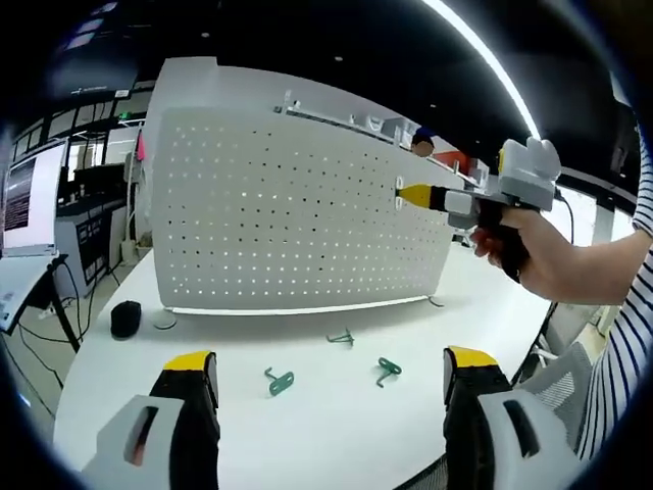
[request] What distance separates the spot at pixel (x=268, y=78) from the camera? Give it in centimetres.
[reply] 208.7
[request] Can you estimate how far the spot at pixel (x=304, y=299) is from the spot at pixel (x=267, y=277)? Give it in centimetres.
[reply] 9.3
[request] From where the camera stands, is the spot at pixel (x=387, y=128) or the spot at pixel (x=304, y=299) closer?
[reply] spot at pixel (x=304, y=299)
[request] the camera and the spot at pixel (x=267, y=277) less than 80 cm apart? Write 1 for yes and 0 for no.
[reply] 1
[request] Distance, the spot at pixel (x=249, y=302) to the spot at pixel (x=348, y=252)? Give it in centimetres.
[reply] 22.0
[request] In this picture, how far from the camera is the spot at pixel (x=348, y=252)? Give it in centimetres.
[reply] 43.5
